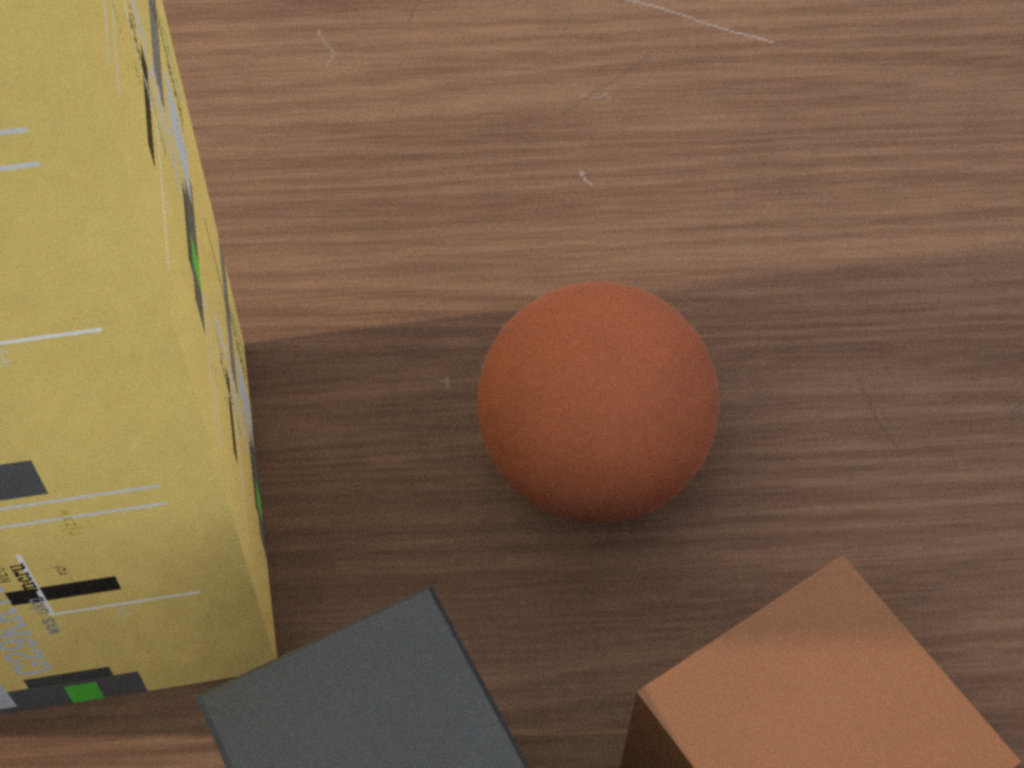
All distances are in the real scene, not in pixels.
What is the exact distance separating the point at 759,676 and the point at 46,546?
105 mm

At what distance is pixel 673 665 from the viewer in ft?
0.93

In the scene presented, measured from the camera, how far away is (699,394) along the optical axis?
27.3 cm

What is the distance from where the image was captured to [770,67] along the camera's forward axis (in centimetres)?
35.7

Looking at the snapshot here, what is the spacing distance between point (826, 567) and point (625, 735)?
51 mm

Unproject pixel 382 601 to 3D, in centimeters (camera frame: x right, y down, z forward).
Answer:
(-2.3, 3.9, 28.9)

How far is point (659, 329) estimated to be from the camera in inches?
10.71

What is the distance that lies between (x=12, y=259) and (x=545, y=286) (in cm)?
16.4

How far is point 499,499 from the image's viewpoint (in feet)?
0.99

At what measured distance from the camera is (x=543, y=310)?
0.906ft

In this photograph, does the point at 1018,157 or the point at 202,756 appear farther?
the point at 1018,157

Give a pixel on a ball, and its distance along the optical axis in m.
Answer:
(598, 402), 0.265 m

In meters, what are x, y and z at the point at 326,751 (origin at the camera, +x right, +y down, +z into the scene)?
(-0.024, 0.048, 0.210)

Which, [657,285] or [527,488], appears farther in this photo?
[657,285]

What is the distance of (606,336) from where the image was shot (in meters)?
0.27

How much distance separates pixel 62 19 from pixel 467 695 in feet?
0.35

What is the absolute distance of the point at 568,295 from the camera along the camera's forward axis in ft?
0.91

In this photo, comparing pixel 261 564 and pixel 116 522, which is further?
pixel 261 564
